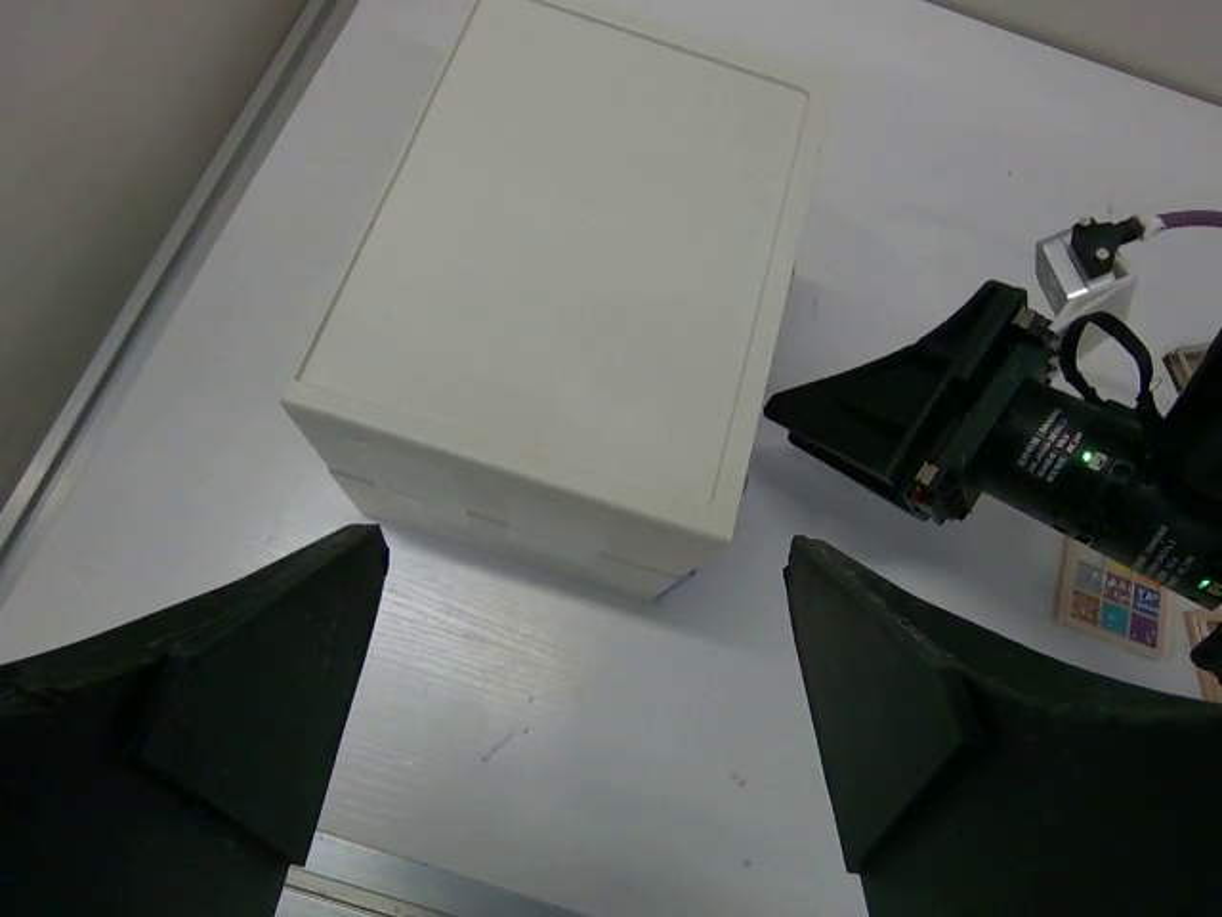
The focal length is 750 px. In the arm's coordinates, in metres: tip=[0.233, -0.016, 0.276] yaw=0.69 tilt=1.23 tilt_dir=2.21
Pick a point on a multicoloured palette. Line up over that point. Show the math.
Multicoloured palette: pixel (1110, 602)
Where the gripper would land: (526, 665)
Offset right in the image ≈ 0.353 m
Offset up in the image ≈ 0.042 m
Image right, in the arm's axes = (cos(yaw), sin(yaw)) = (cos(0.69), sin(0.69)) = (0.771, 0.637)
Image up, in the arm's axes = (-sin(yaw), cos(yaw)) = (-0.637, 0.771)
Move = offset right × image right + offset up × image up = 0.353 × (0.771, 0.637) + 0.042 × (-0.637, 0.771) = (0.245, 0.257) m
Goal = tip + move = (0.233, -0.016) + (0.245, 0.257) = (0.478, 0.241) m
Length of the move = √(0.245² + 0.257²) = 0.355 m
Lined up before the move (within 0.02 m)? 0.355 ≥ 0.02, so no
